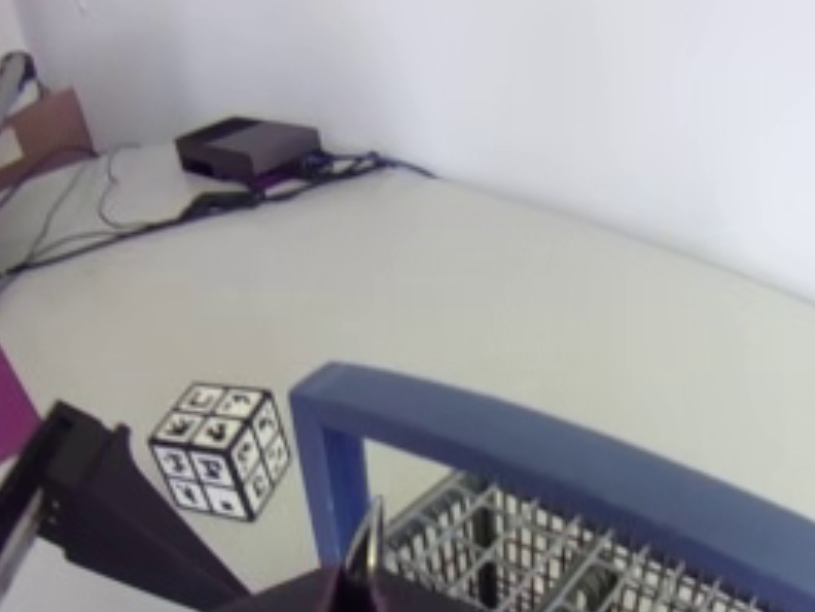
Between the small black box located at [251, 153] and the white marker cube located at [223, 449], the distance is 23.8 inches.
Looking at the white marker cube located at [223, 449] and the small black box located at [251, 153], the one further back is the small black box.
